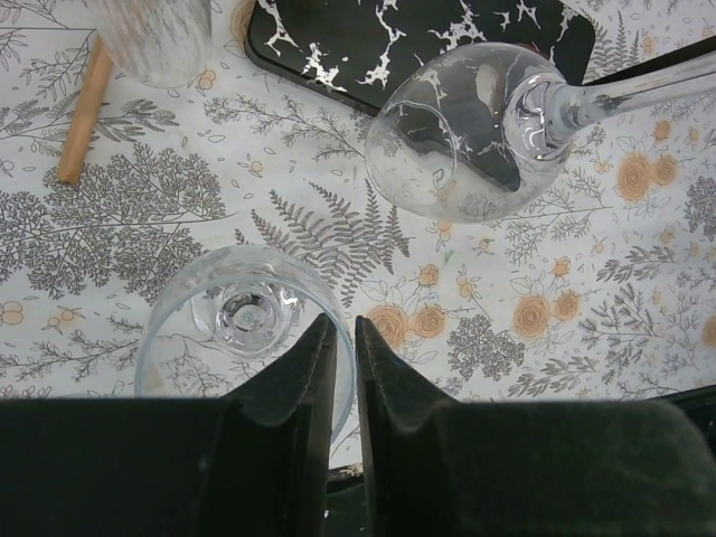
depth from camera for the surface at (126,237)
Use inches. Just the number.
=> 11.3
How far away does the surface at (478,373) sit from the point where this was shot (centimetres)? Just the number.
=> 39.3
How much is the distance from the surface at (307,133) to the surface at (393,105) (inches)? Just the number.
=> 5.2
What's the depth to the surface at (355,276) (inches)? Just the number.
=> 13.5
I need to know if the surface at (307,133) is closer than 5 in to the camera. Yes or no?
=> no
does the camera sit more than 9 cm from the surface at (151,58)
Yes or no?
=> yes
